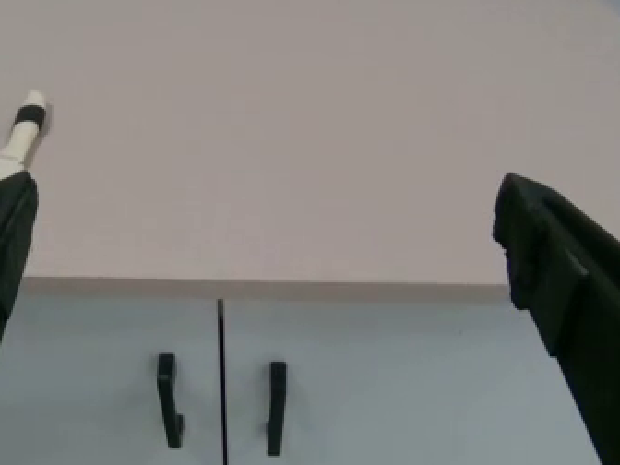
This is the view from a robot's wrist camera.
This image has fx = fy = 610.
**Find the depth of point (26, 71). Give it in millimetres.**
505 millimetres

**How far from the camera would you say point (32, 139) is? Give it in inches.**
16.6 inches

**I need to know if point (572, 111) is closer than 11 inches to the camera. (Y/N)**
N

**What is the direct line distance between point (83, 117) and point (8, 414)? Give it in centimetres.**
24.9 centimetres

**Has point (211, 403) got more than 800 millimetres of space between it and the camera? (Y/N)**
N

